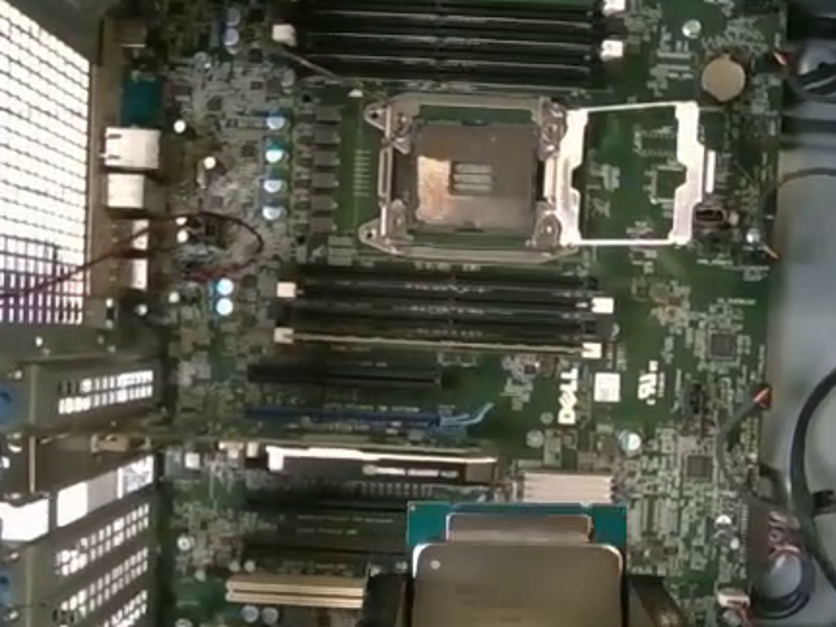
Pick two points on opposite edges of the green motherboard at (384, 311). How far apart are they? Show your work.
Real span ~ 28.6 cm
Edges: (159, 310), (765, 315)
Span in the image = sqrt((765 - 159)**2 + (315 - 310)**2) = 606 px
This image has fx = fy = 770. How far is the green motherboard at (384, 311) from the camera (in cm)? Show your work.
Distance from the camera = focal length * real span / span in the image = 770 * 28.6 / 606 = 36.3 cm
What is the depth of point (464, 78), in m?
0.355
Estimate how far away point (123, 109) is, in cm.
34.3
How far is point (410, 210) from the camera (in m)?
0.356
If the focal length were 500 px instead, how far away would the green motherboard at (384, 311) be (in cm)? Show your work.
Distance from the camera = focal length * real span / span in the image = 500 * 28.6 / 606 = 23.6 cm
